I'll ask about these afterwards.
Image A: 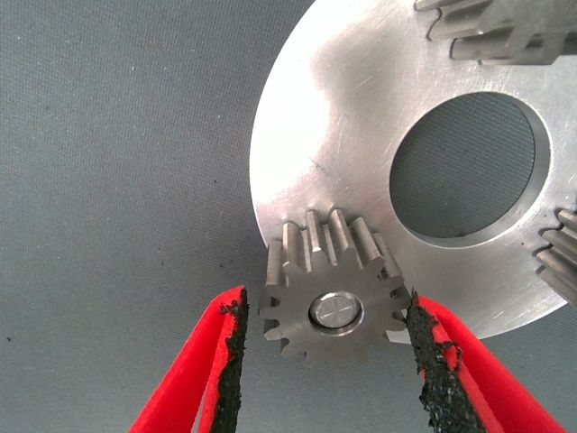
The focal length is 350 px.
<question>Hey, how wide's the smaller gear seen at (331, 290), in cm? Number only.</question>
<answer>3.7</answer>
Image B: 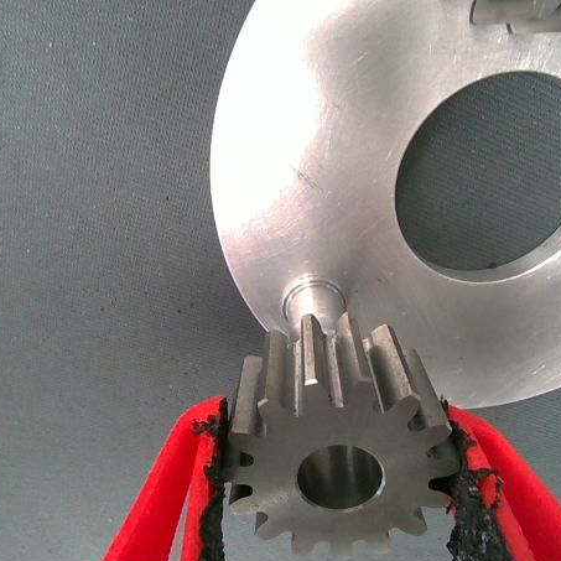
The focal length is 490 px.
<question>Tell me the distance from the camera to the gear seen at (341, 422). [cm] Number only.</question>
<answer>7.8</answer>
